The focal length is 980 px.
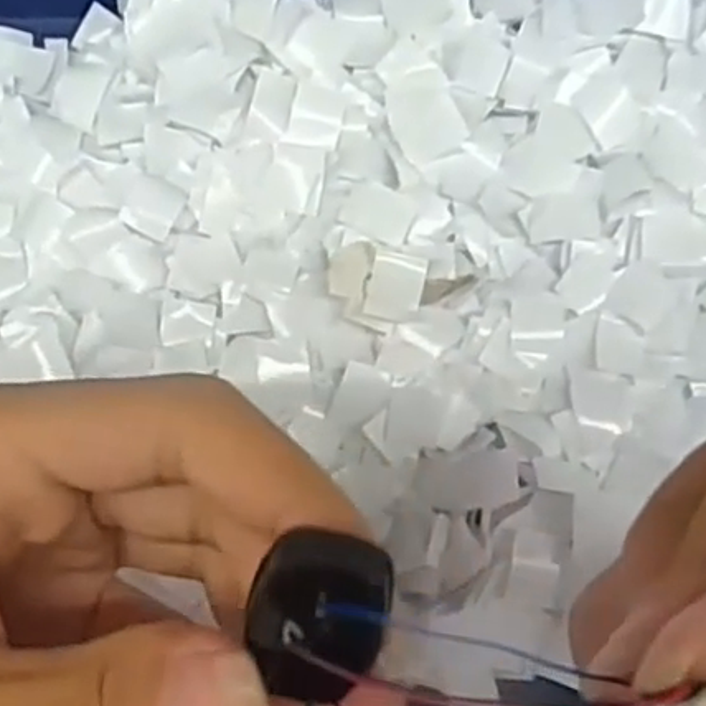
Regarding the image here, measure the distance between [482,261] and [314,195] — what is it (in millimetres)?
52

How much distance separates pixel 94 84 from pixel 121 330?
0.077 meters

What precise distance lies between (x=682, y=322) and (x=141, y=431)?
18.2 centimetres

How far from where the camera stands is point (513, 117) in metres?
0.298

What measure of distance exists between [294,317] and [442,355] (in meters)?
0.044

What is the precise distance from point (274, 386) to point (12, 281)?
0.081 metres

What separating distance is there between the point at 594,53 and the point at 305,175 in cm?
9.4

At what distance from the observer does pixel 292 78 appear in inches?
11.51

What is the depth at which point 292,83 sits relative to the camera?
291 mm

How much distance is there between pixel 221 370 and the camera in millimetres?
275

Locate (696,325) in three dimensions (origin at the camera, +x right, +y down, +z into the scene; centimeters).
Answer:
(9.8, -0.8, 28.1)

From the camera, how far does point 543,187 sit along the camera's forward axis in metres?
0.287

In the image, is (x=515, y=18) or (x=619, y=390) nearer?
(x=619, y=390)

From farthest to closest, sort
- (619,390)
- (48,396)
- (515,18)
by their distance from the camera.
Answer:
(515,18)
(619,390)
(48,396)

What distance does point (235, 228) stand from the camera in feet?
0.930

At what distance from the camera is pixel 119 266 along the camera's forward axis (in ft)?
0.913

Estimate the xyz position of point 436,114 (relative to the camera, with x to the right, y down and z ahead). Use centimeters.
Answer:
(2.4, -7.0, 29.1)

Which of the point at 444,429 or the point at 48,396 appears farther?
the point at 444,429

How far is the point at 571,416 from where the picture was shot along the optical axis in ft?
0.891

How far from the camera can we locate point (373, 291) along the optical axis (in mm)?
277

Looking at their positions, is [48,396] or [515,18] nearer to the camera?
[48,396]

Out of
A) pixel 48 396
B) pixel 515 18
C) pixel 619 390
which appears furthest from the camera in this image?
pixel 515 18

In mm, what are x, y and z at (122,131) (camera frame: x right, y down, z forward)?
(-68, -65, 290)
